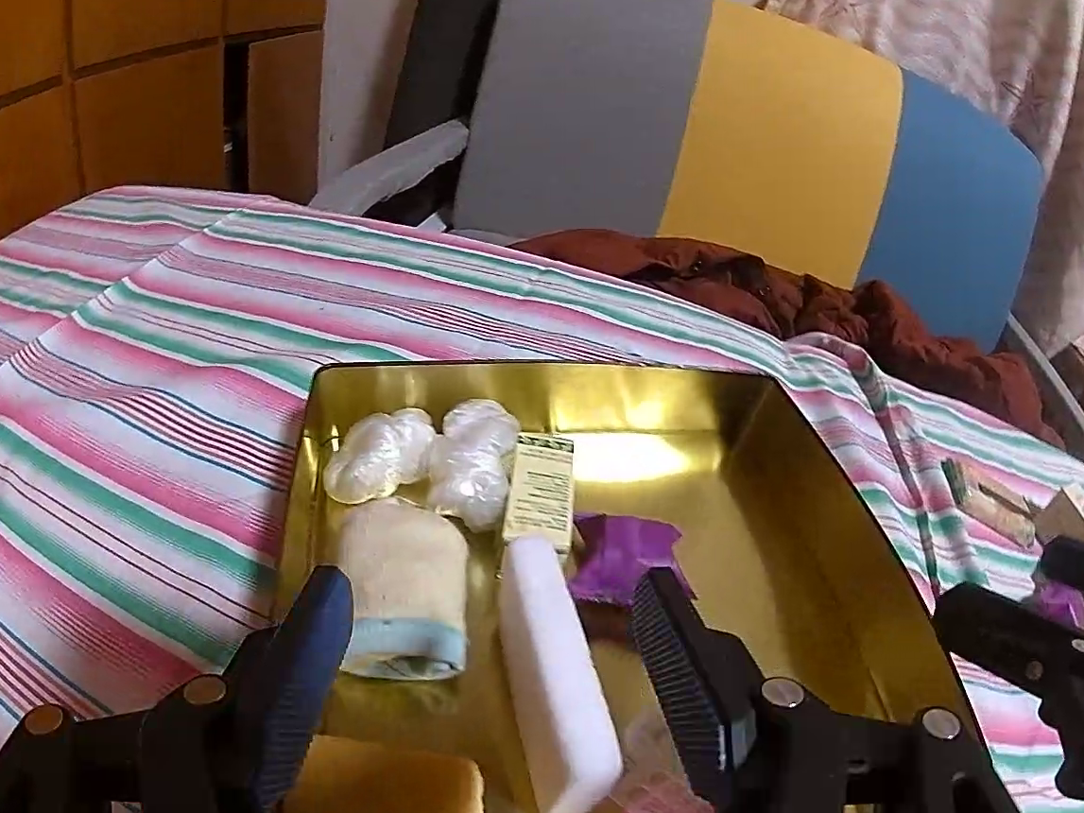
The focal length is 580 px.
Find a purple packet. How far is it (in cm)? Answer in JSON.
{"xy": [619, 555], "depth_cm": 24.9}
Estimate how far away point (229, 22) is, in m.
0.856
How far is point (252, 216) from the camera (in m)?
0.556
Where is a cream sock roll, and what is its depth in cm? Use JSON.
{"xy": [402, 593], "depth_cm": 20.8}
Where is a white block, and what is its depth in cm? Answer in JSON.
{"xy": [558, 697], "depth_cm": 16.8}
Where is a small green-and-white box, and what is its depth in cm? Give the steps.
Pixel: (541, 498)
Endpoints: (508, 490), (574, 498)
Size in the image = sqrt((574 - 508)^2 + (498 - 490)^2) = 66 px
True size: about 3.1 cm
Depth = focal length * true size / size in the image = 580 * 3.1 / 66 = 27.2 cm
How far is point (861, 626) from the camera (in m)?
0.246
